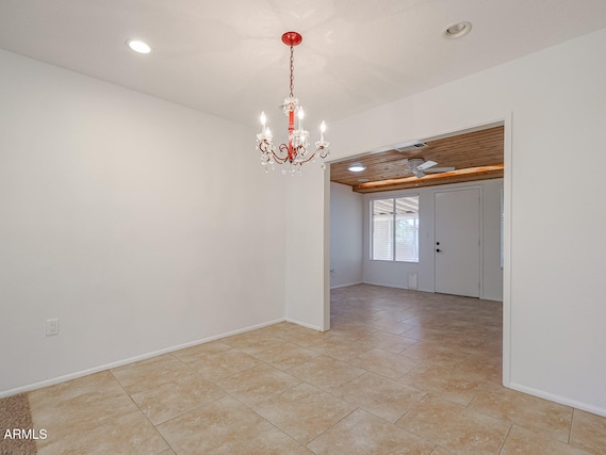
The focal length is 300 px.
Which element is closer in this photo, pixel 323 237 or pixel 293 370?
pixel 293 370

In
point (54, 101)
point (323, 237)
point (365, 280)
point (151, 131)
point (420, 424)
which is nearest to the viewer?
point (420, 424)

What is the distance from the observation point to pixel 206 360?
310 centimetres

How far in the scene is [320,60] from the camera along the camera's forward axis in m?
2.48

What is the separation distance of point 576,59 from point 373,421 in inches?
117

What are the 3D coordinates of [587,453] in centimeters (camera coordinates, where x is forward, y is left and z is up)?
(171, -165, -130)

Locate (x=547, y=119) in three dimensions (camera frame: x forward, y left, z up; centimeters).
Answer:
(227, -188, 82)

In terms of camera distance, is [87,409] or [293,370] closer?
[87,409]

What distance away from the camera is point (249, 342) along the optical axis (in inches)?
142

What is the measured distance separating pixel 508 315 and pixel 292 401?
6.16ft

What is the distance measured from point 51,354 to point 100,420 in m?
0.95

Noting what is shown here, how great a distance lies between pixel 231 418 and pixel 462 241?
5920mm

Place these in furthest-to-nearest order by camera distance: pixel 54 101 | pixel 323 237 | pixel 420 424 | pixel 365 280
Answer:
pixel 365 280 > pixel 323 237 > pixel 54 101 > pixel 420 424

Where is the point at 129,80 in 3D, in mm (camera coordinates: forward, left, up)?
(2902, 1629, 1383)

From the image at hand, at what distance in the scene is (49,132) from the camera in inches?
104

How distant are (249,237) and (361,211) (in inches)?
185

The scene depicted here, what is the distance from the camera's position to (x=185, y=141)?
3481 mm

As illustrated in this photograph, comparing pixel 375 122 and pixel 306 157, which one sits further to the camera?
pixel 306 157

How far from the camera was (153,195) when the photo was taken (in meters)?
3.23

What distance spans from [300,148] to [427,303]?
469 centimetres

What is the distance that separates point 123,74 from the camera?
2.79 metres

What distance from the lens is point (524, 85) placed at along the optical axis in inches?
94.0

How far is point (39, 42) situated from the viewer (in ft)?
7.71
